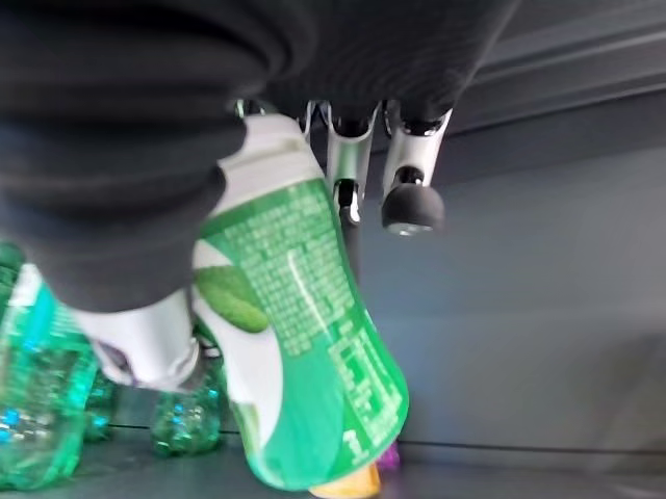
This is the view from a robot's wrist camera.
Query: What's the 3D distance pixel column 250, row 174 to pixel column 416, row 226, in mm? No need to be exact.
Result: About 70 mm.
Query: Is pixel column 234, row 234 more than 100 mm from where the picture was taken? Reply YES or NO.
Result: NO.
Query: What's the range from the camera to pixel column 146, row 247, in mm? No need to be exact.
Result: About 60 mm.
Query: camera to pixel column 210, row 241 longer than camera to pixel column 416, row 226? Reply YES or NO.
Result: NO.
